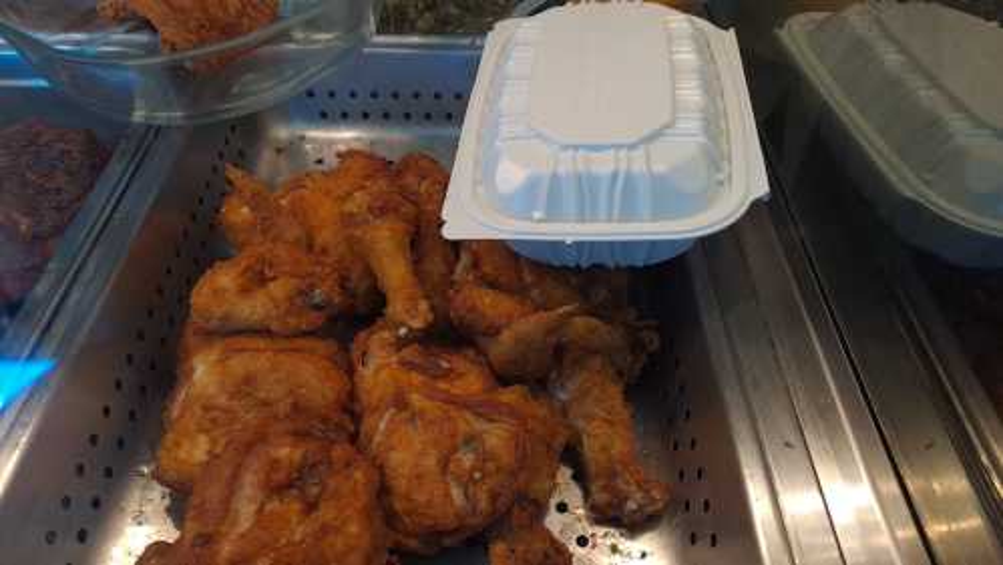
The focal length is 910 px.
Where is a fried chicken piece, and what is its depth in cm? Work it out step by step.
Pixel: (567, 360)
Edge pixels: (483, 242), (662, 509)
Apparent size = √((662 − 483)² + (509 − 242)²) = 321 px
Real size ≈ 13.5 cm
Distance = focal length × real size / apparent size = 910 × 13.5 / 321 = 38.3 cm
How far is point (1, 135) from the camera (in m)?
0.487
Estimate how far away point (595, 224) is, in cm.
34.6
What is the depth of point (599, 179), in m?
0.342
